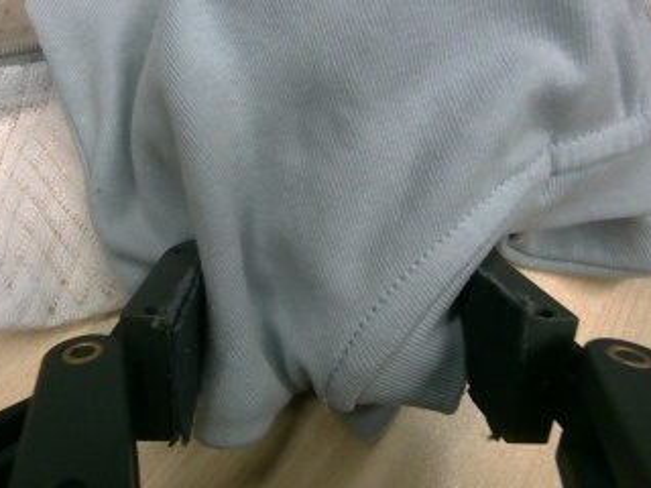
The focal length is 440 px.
Along the camera's viewing axis, the soft blue cloth seen at column 344, row 153 is 0.076 m out.
From the viewpoint of this photo, the point at column 472, row 161 is 0.078 m away.
In camera coordinates, the point at column 94, row 27 has a depth of 0.096 m.
Measured from the camera, the point at column 566, row 86 is 0.082 m away.
